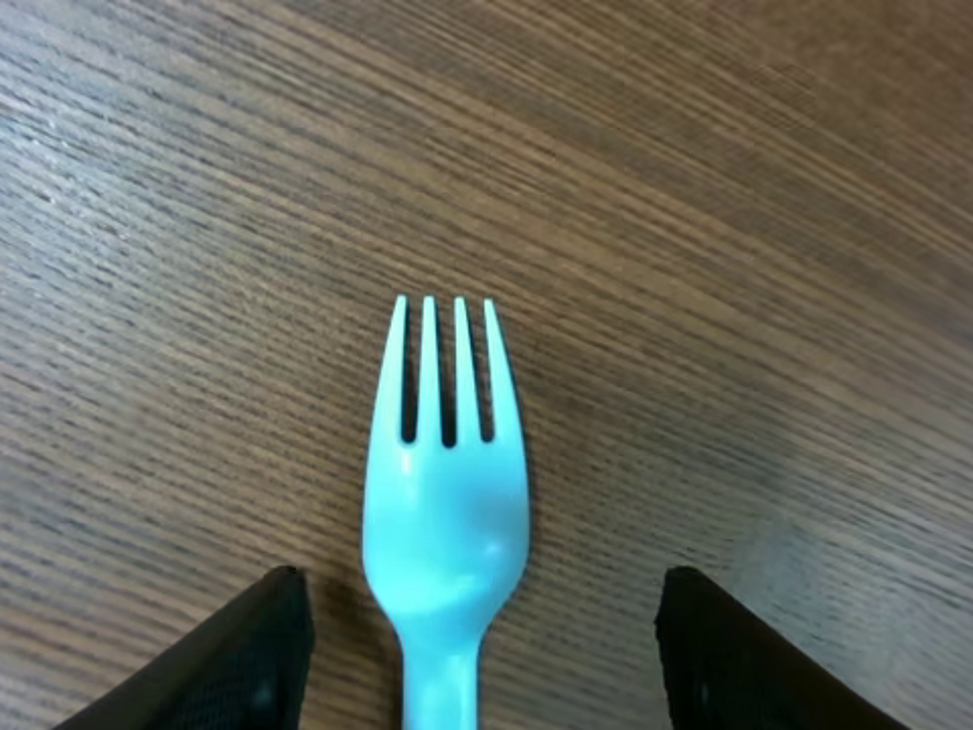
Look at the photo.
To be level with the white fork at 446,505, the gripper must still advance 1.5 cm.
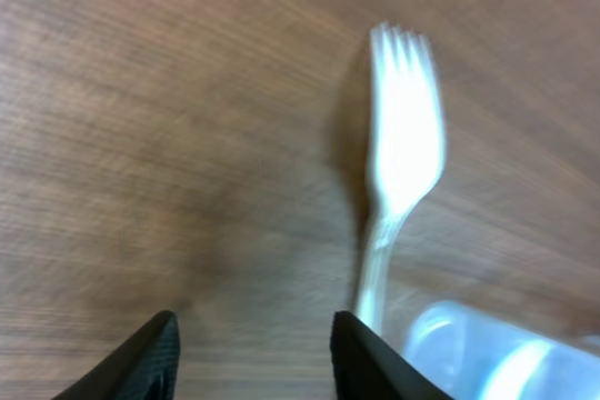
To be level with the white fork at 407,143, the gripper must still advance 5.8 cm.
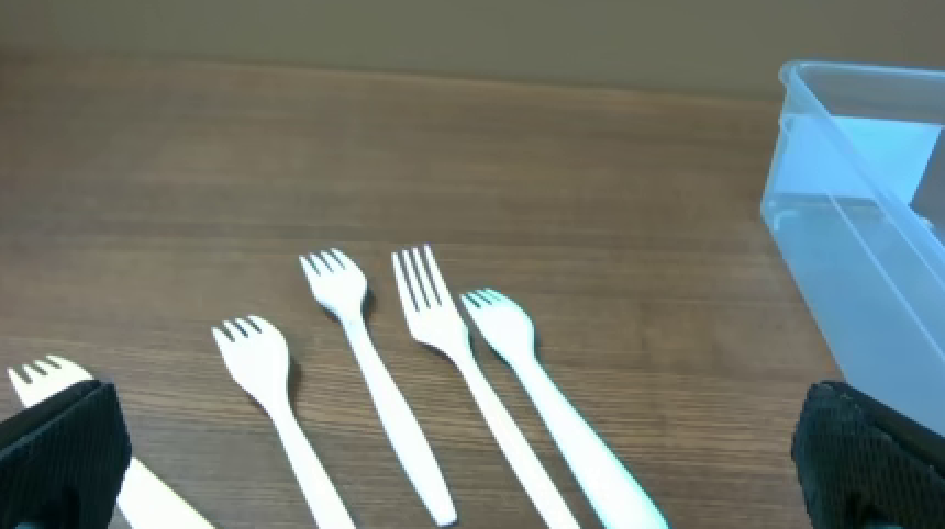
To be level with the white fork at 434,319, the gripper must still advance 21.3 cm.
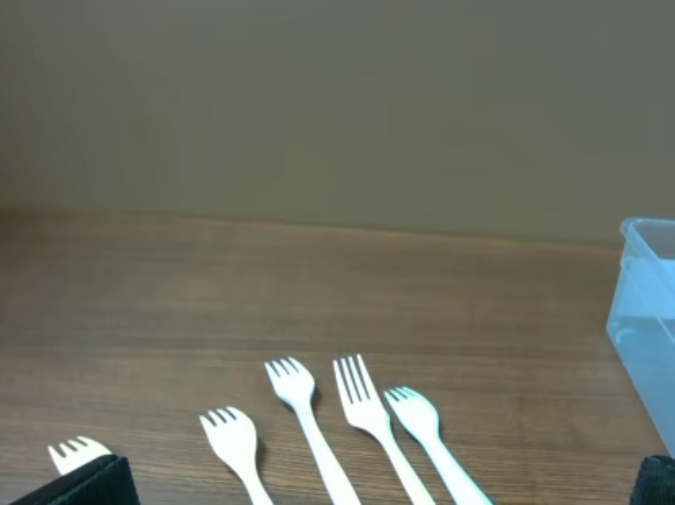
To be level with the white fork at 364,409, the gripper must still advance 21.3 cm.
